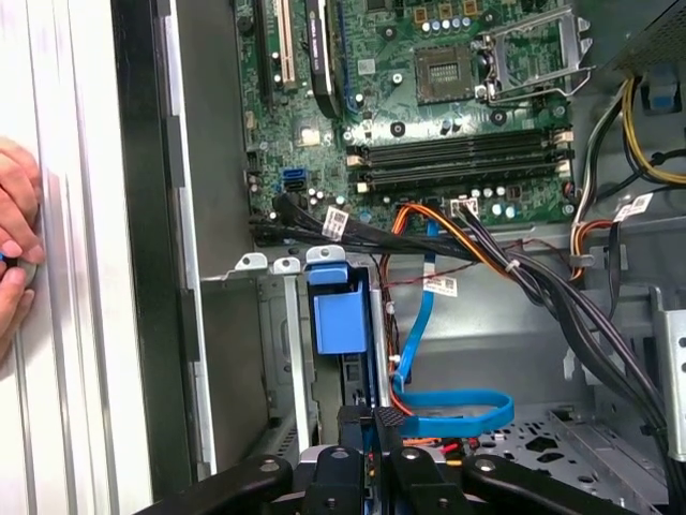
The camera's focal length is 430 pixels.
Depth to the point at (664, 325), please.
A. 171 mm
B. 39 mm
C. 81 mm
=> A. 171 mm
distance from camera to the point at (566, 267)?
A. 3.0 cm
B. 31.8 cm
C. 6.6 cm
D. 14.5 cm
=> B. 31.8 cm
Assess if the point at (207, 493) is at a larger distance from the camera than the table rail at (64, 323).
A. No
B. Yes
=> A. No
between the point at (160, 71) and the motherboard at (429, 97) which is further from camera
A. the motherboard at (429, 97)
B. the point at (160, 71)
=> A. the motherboard at (429, 97)
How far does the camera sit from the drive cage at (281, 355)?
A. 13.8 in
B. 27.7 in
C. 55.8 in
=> A. 13.8 in
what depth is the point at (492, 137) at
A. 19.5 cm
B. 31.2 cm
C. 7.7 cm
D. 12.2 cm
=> B. 31.2 cm
